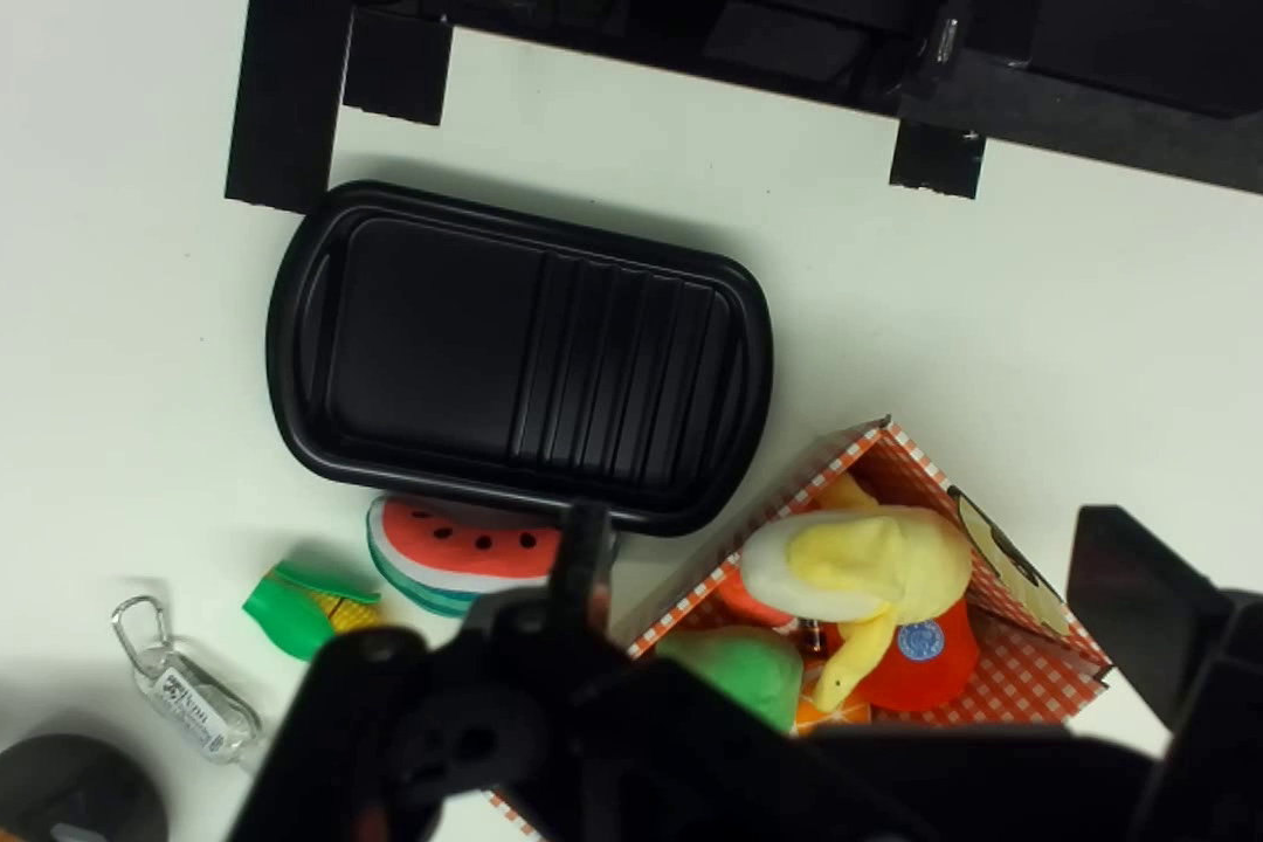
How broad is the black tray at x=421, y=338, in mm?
about 154 mm
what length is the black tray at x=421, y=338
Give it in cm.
about 25.9 cm
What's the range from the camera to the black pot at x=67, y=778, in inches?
about 17.3 in
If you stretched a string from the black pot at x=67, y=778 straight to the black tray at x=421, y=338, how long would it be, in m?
about 0.288 m
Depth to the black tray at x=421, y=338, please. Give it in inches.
about 17.9 in
